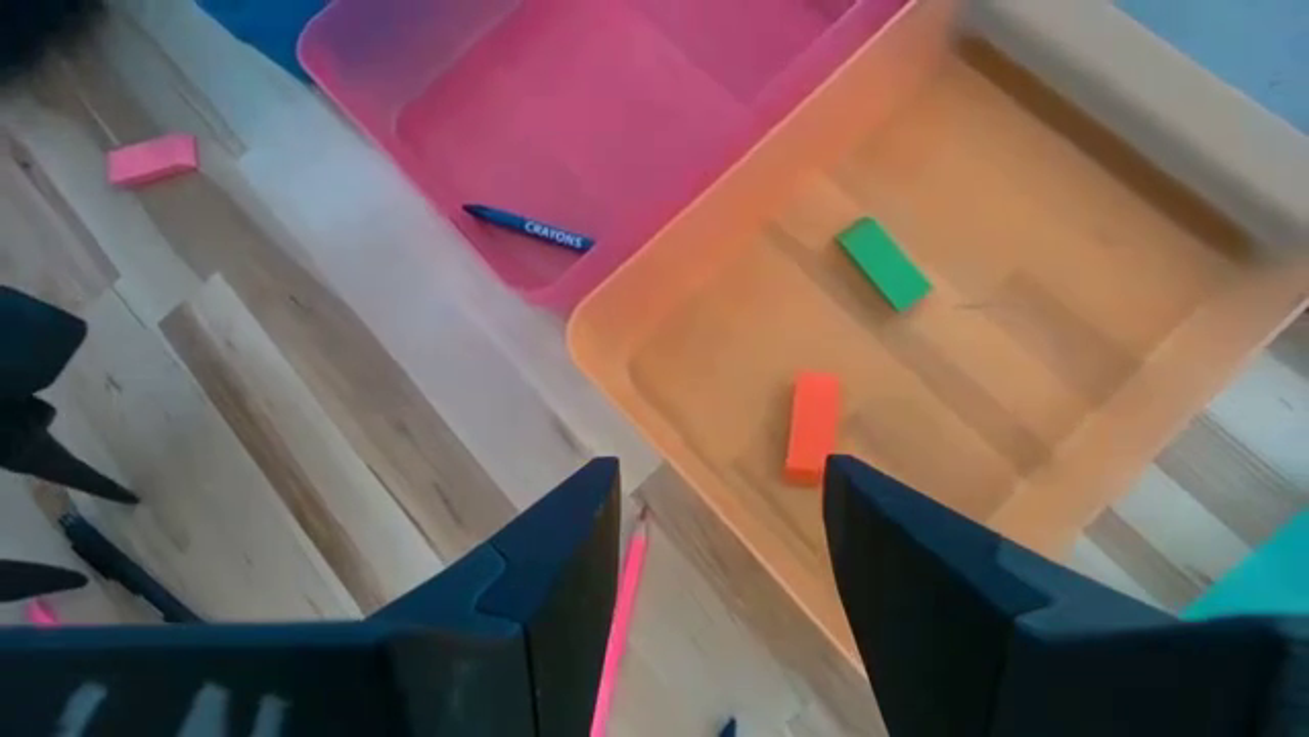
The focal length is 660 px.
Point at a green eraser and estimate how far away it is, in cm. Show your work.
Location: (882, 265)
Opposite edges: (851, 226), (917, 302)
Size in the image = sqrt((917 - 851)**2 + (302 - 226)**2) = 101 px
Physical size ~ 4.8 cm
Distance from the camera = focal length * physical size / size in the image = 660 * 4.8 / 101 = 31.4 cm
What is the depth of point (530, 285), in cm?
34.0
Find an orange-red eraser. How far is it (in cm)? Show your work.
Location: (813, 424)
Opposite edges: (807, 487), (818, 373)
Size in the image = sqrt((818 - 807)**2 + (487 - 373)**2) = 115 px
Physical size ~ 5.2 cm
Distance from the camera = focal length * physical size / size in the image = 660 * 5.2 / 115 = 29.8 cm
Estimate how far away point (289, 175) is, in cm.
37.2
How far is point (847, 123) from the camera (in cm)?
32.7
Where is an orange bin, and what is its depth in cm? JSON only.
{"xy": [1066, 410], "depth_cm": 29.7}
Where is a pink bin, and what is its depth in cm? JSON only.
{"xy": [614, 103], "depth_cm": 35.7}
